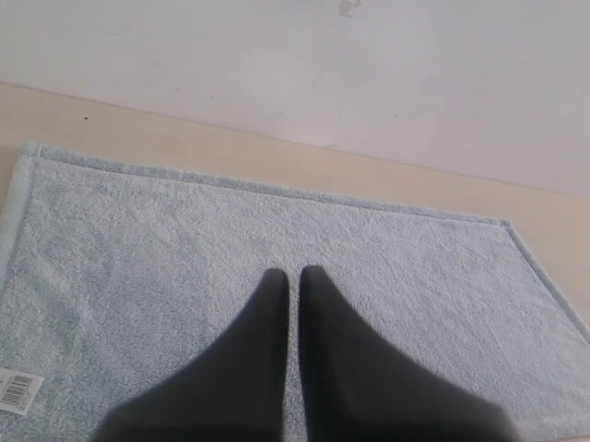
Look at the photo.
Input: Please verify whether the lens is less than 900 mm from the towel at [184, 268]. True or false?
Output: True
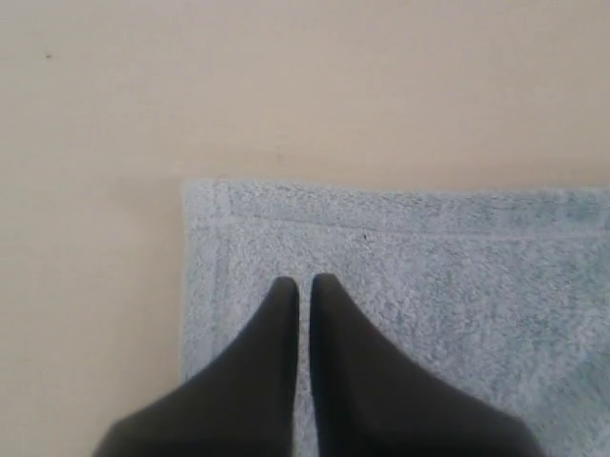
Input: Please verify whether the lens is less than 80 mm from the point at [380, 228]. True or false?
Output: False
